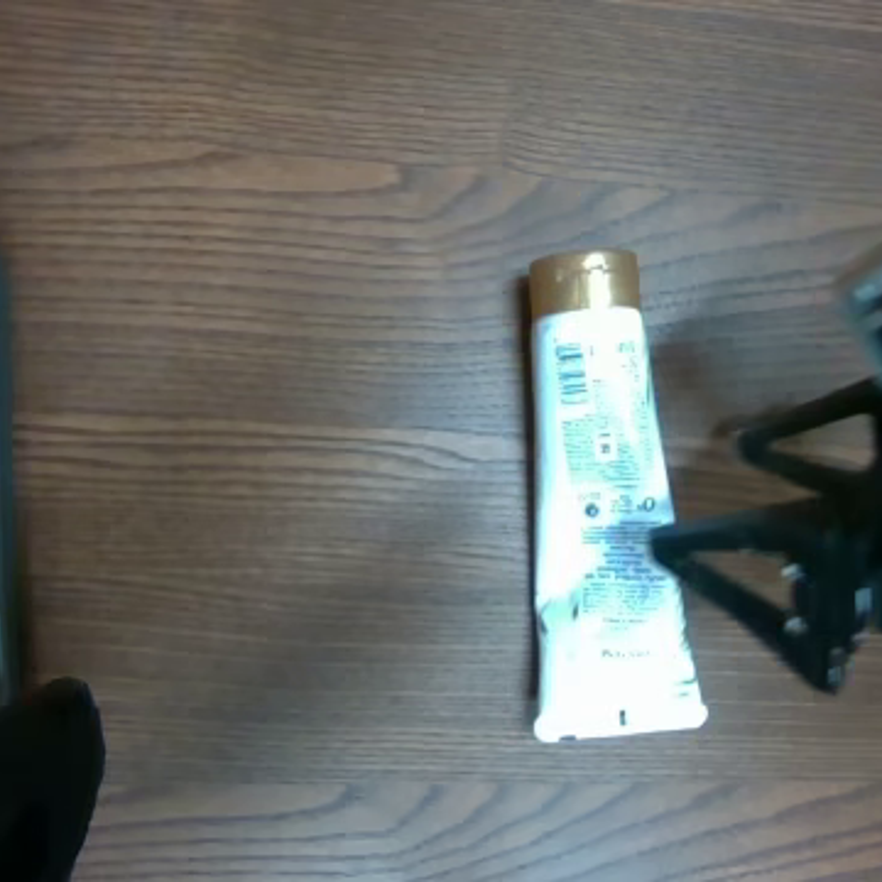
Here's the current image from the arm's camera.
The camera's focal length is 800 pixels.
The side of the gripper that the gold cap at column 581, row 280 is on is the right.
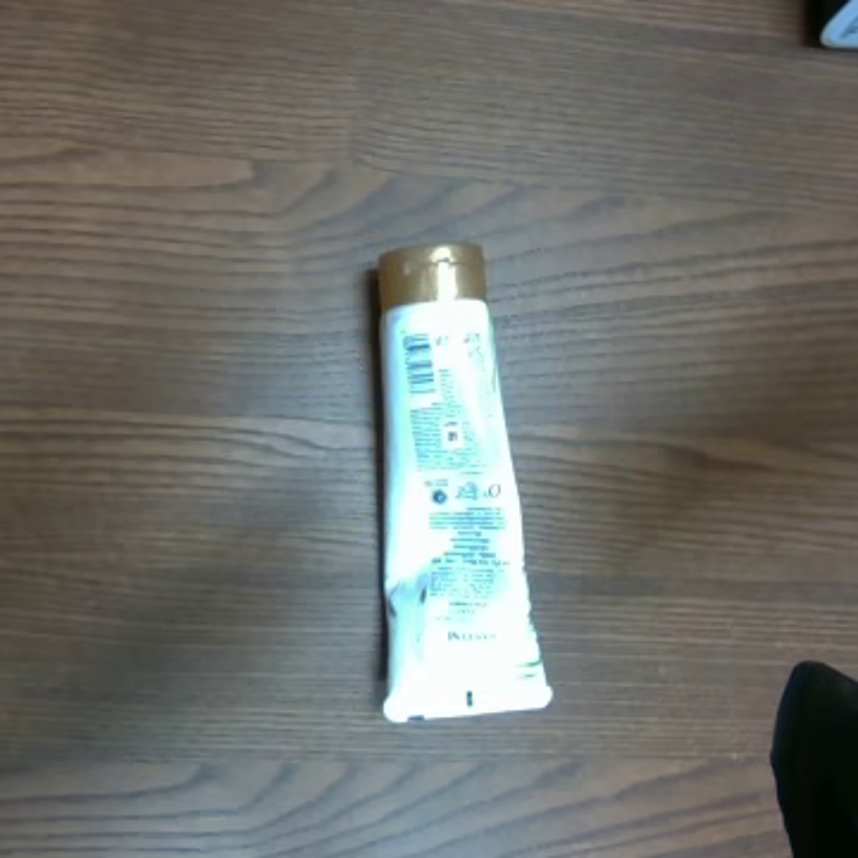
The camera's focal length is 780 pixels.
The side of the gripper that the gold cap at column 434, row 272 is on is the right.
